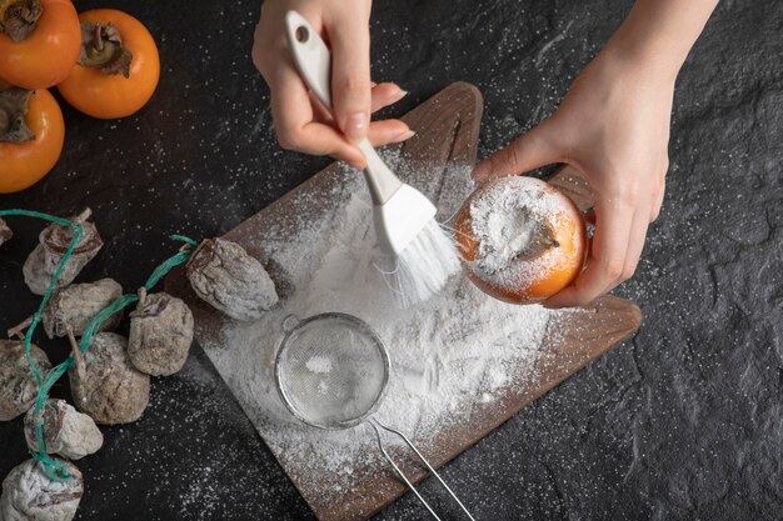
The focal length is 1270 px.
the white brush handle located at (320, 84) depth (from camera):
640 mm
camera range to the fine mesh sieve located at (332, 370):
790 mm
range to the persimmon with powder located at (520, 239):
696 mm
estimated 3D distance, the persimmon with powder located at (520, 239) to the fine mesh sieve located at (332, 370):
164 mm
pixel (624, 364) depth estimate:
822 mm
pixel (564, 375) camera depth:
795 mm
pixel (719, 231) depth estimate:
834 mm
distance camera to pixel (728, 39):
849 mm
